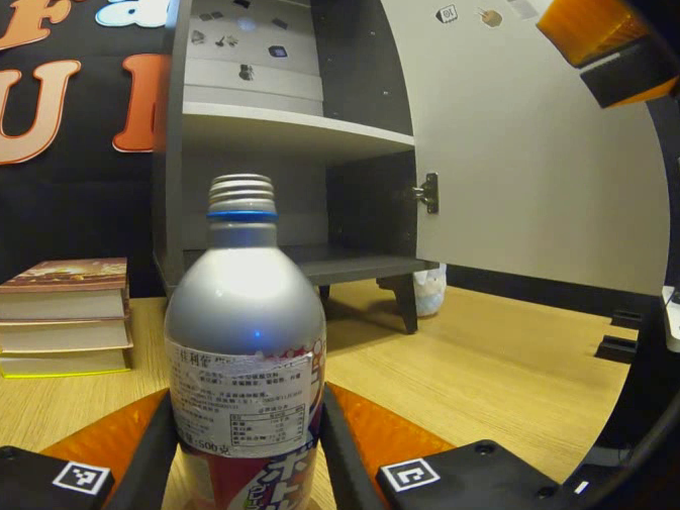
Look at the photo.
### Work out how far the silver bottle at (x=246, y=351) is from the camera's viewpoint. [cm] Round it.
~9 centimetres

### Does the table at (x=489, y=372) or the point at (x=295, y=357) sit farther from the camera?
the table at (x=489, y=372)

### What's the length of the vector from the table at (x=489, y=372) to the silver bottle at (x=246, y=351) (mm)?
~399 millimetres

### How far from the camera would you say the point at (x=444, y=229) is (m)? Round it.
~0.44 metres

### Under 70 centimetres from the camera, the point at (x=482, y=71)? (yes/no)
yes

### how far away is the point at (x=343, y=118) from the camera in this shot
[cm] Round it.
~61 centimetres

